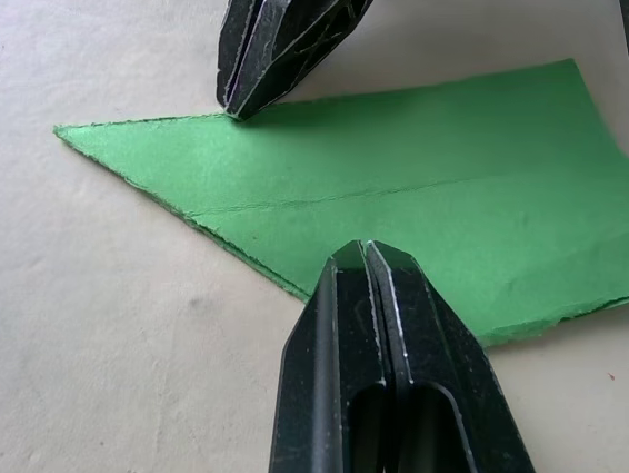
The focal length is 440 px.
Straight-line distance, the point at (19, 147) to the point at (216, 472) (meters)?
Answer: In the real scene, the point at (19, 147) and the point at (216, 472) are separated by 0.092 meters, point to point.
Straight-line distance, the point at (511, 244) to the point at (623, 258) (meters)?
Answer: In the real scene, the point at (511, 244) and the point at (623, 258) are separated by 0.029 meters, point to point.
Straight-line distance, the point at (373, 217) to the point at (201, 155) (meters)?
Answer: In the real scene, the point at (373, 217) and the point at (201, 155) are separated by 0.047 meters, point to point.
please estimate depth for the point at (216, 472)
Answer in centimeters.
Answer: The range from the camera to the point at (216, 472) is 8.8 centimeters.
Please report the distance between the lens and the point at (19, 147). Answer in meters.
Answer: The camera is separated from the point at (19, 147) by 0.112 meters.
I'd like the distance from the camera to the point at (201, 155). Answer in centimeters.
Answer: The point at (201, 155) sits 11.4 centimeters from the camera.
